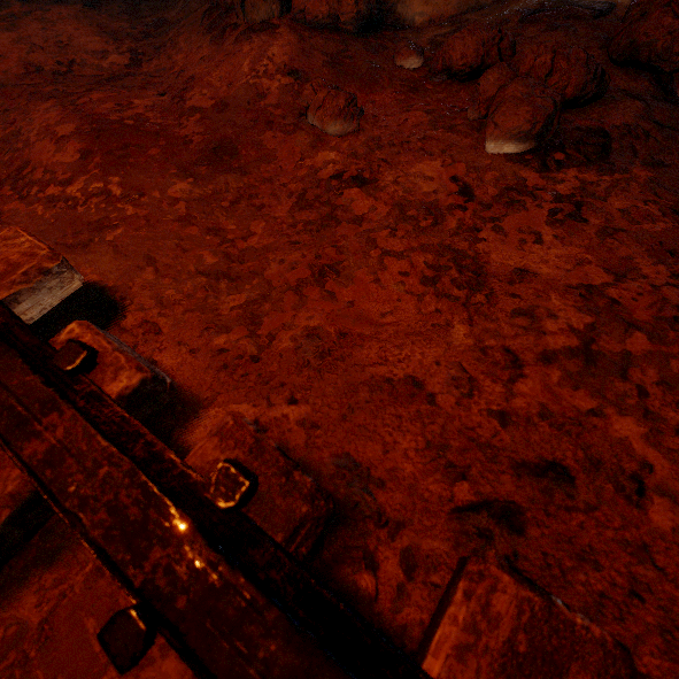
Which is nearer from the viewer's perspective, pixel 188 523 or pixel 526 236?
pixel 188 523

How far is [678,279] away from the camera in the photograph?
87 cm

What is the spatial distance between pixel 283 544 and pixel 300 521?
0.12 ft

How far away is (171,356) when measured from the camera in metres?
0.90

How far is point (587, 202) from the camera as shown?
1.05m

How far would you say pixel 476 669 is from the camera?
420 mm

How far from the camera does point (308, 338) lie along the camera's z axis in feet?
2.93

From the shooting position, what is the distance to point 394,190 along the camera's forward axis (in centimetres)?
120

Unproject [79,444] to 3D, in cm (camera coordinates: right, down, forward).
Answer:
(-35, 14, 50)

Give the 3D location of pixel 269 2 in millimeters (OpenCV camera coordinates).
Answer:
(-324, -1562, 1708)

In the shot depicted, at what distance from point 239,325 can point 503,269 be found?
701 mm

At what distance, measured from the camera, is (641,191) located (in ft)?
3.41

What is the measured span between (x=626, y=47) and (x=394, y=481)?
1.69m

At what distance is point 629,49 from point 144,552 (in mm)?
1963

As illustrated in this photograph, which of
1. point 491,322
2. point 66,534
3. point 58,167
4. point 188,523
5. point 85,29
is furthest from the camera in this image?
point 85,29

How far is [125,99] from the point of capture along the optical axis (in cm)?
174

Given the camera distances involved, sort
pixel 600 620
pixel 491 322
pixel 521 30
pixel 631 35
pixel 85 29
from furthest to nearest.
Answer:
pixel 85 29 → pixel 521 30 → pixel 631 35 → pixel 491 322 → pixel 600 620

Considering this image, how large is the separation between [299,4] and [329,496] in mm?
2070

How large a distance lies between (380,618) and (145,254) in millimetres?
1143

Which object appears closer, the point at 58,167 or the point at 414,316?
the point at 414,316

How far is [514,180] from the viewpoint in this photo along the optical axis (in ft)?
3.72

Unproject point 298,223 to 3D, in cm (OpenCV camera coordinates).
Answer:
(-13, -38, 120)

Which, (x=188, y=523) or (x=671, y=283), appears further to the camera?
(x=671, y=283)
